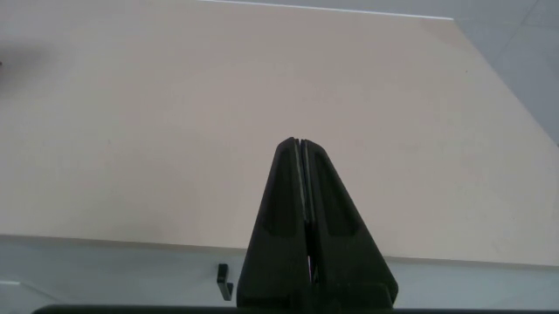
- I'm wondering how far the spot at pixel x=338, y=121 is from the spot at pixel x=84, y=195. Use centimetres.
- 33.2 centimetres
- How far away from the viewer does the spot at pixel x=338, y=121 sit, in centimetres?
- 41.6 centimetres
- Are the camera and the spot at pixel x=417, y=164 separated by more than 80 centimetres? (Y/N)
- N
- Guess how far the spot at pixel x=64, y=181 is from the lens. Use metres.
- 0.324 metres
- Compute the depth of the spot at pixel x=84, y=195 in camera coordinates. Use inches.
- 12.4 inches
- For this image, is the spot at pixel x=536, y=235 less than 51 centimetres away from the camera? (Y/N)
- Y
